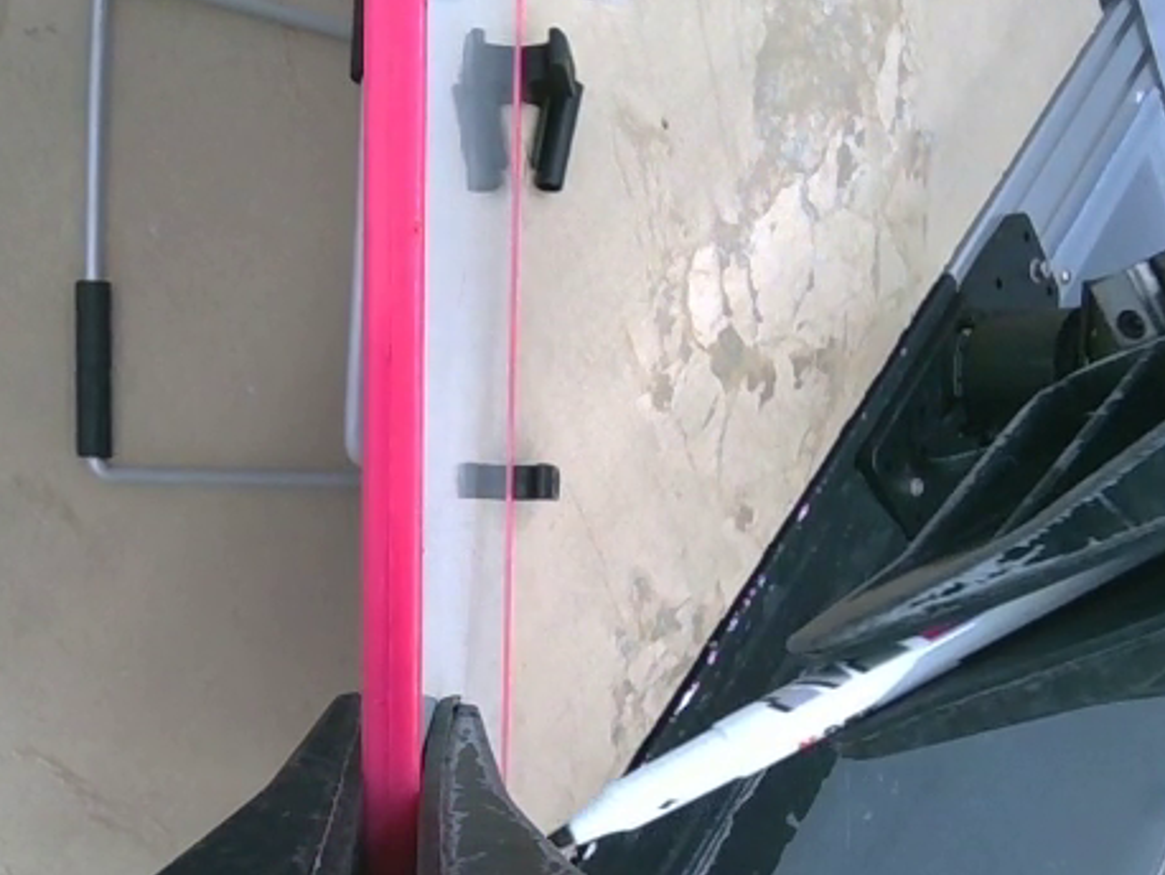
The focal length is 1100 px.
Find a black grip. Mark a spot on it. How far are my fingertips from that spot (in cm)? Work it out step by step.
Where the fingertips would meet: pixel (403, 723), depth ≈ 14.8 cm
Black grip: pixel (97, 298), depth ≈ 32.6 cm
Forward = object depth − fingertip depth = 32.6 − 14.8 = 17.8 cm
Right of the fingertips ≈ -10.1 cm
Down from the fingertips ≈ -9.8 cm
Total distance = √(forward² + right² + down²) = √(17.8² + (-10.1)² + (-9.8)²) = 22.7 cm
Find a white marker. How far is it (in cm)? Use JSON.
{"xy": [838, 693], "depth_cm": 17.9}
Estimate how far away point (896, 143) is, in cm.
56.4
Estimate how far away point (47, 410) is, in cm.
32.3
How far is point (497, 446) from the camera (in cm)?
42.8
